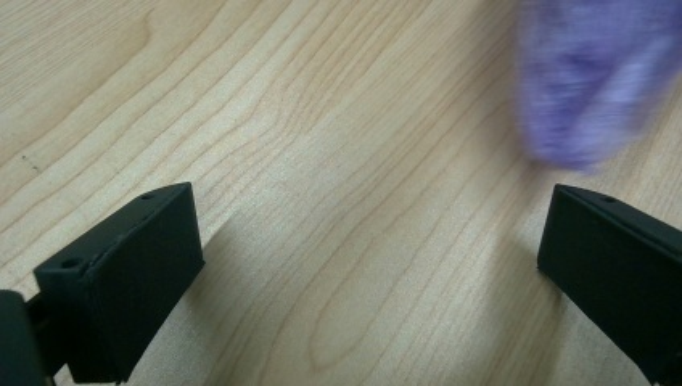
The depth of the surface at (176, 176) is 10.6cm.
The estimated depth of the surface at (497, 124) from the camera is 11.3cm.
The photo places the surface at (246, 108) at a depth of 11.6cm.
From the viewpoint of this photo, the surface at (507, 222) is 10.0cm away.
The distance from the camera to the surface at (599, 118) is 10.7cm.
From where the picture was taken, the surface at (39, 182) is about 10.5cm away.
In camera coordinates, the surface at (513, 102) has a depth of 11.7cm.
